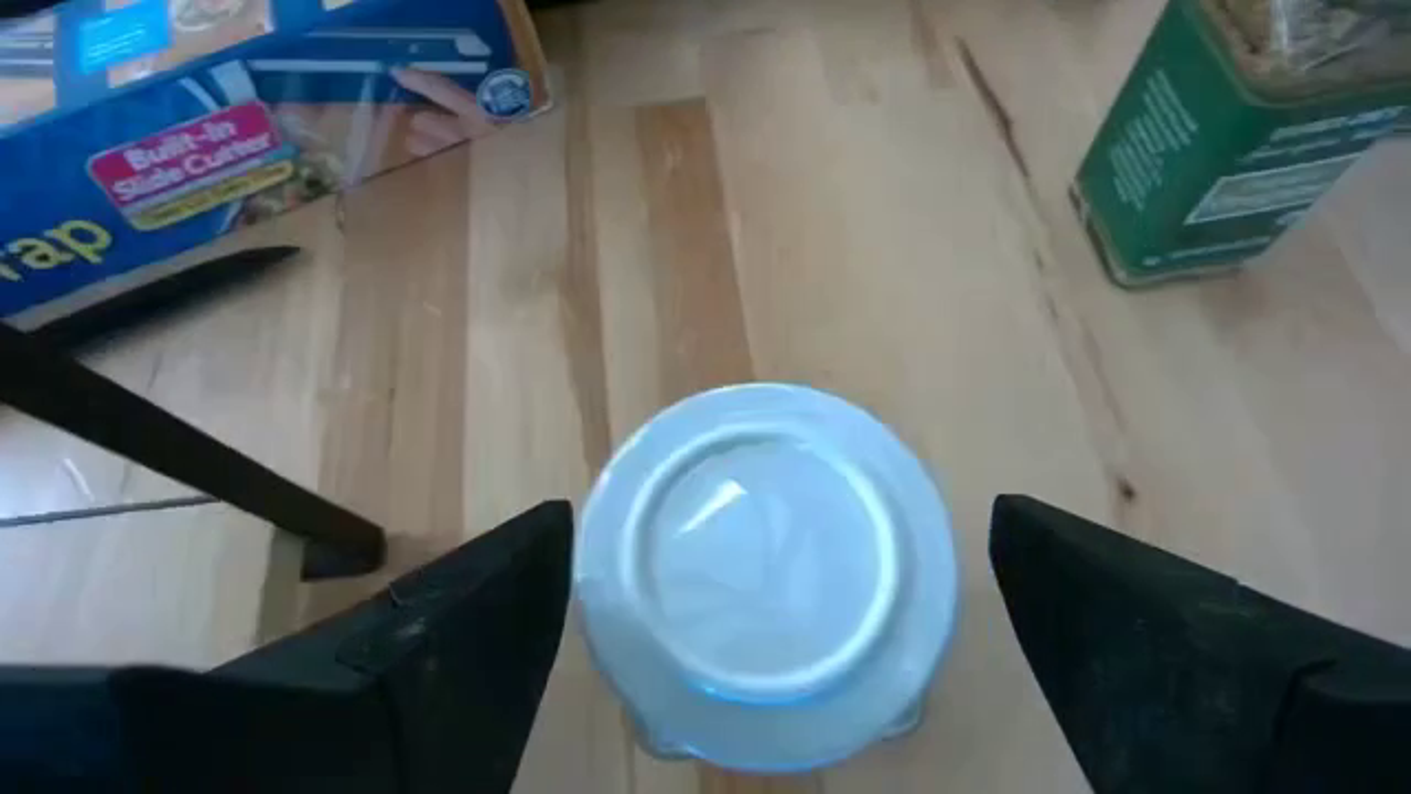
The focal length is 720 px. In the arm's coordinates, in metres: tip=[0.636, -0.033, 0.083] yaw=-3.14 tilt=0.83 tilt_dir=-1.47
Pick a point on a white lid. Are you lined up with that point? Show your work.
White lid: pixel (768, 561)
Where the gripper would land, going straight down: (776, 527)
Error right in the picture ≈ -0.001 m
Error up in the picture ≈ -0.012 m
Picture right, in the arm's axes = (cos(yaw), sin(yaw)) = (cos(-3.14), sin(-3.14)) = (-1.000, -0.002)
Picture up, in the arm's axes = (-sin(yaw), cos(yaw)) = (0.002, -1.000)
Move = error right × picture right + error up × picture up = -0.001 × (-1.000, -0.002) + (-0.012) × (0.002, -1.000) = (0.001, 0.012) m
New position = tip + move = (0.636, -0.033) + (0.001, 0.012) = (0.637, -0.021) m
Length of the move = √(0.001² + 0.012²) = 0.012 m
Lined up (within 0.02 m)? 0.012 < 0.02, so yes
